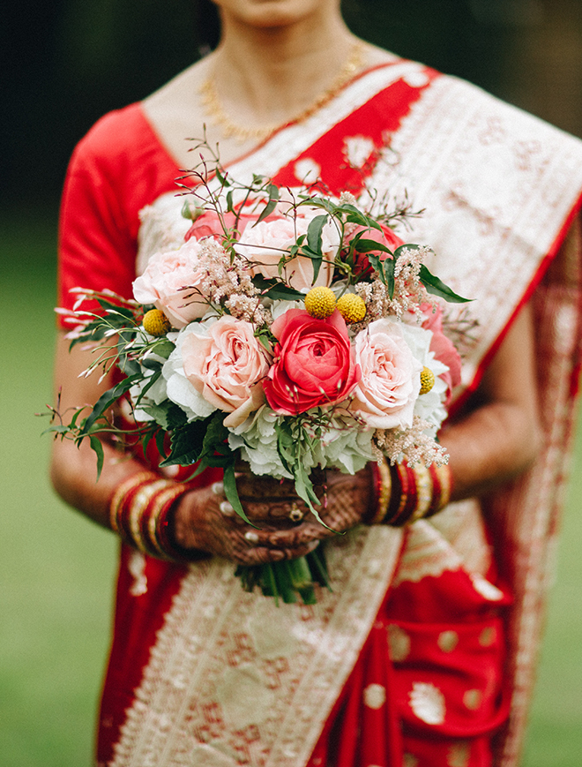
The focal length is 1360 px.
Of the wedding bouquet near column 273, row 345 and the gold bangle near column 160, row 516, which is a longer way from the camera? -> the gold bangle
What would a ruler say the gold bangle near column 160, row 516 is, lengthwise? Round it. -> 0.06 meters
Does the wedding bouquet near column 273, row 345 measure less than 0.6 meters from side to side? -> yes
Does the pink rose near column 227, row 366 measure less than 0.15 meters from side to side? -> yes
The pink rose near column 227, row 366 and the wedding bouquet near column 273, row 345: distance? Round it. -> 0.04 meters
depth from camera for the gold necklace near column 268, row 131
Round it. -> 1.30 meters
